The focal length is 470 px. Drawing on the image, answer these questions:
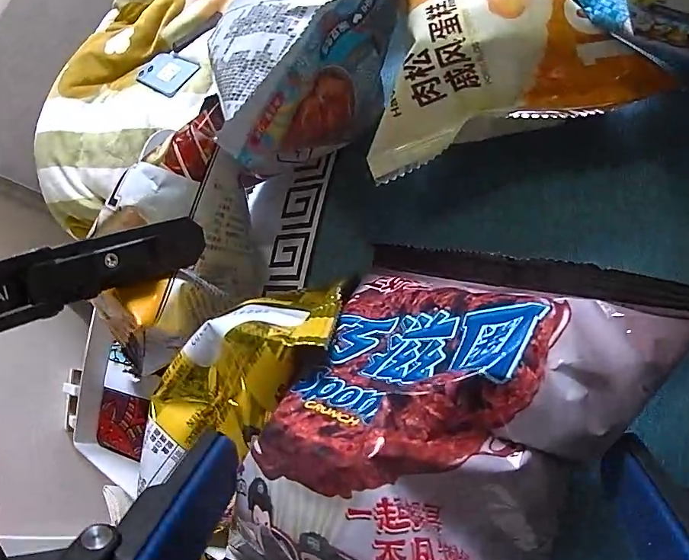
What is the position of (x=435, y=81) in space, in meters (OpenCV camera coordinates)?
(0.024, -0.057, 0.123)

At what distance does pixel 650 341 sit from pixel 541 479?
33 millimetres

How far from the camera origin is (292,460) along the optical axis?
0.301ft

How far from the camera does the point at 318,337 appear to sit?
4.25 inches

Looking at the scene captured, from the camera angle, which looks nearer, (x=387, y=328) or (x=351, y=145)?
(x=387, y=328)

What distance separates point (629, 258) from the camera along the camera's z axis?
4.65 inches

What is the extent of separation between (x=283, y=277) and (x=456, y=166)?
8.5 centimetres

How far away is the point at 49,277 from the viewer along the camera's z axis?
0.118 metres

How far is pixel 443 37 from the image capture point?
4.57 inches

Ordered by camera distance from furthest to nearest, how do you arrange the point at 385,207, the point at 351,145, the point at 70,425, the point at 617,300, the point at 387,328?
1. the point at 70,425
2. the point at 351,145
3. the point at 385,207
4. the point at 387,328
5. the point at 617,300

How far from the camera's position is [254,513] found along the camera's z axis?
97 millimetres

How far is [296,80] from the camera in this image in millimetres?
134

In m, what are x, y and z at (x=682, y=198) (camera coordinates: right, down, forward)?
(0.100, -0.027, 0.112)

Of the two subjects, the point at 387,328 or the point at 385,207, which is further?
the point at 385,207

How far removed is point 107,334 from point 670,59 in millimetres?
279

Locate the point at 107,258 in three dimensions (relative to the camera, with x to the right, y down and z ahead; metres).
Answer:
(-0.076, -0.008, 0.136)

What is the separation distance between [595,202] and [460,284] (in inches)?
2.48

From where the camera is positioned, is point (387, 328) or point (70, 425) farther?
point (70, 425)

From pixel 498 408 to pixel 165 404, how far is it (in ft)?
0.350

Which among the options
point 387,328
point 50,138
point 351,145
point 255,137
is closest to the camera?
point 387,328

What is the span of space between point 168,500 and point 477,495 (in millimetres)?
60

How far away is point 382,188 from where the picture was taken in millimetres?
180

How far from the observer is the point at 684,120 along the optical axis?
11.7 cm
